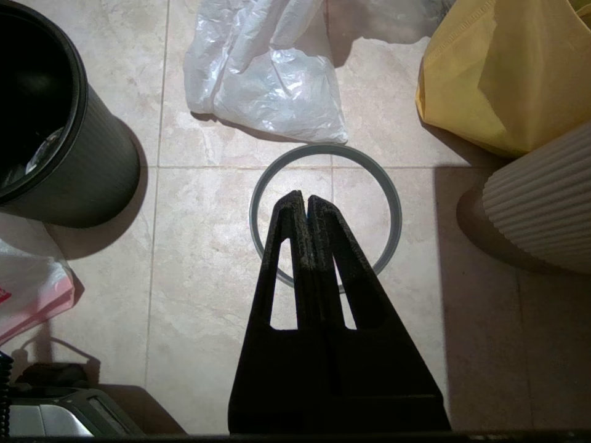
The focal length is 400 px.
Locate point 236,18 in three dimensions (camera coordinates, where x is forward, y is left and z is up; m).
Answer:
(0.556, 0.086, 0.287)

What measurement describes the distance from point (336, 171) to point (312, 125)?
9.0cm

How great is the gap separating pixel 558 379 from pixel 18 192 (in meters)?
0.814

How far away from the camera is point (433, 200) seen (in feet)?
2.256

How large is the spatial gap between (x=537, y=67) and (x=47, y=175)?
57.4 centimetres

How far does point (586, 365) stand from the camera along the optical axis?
0.662 metres

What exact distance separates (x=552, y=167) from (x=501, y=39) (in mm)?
193

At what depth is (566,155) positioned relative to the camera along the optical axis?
0.452 m

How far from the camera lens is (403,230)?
67.6 centimetres

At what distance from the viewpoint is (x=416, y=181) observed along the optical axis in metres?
0.691

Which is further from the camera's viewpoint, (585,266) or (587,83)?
(585,266)

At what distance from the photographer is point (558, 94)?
46.7 cm

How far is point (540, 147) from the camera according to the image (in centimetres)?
52.0

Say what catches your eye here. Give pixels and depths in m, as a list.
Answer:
- black bin [82, 153]: 0.456 m
- full trash bag [267, 79]: 0.619 m

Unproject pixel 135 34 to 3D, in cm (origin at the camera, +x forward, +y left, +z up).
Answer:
(71.3, 29.7, 34.7)

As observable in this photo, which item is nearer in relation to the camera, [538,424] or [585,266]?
[585,266]

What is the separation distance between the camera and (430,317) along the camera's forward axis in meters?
0.656
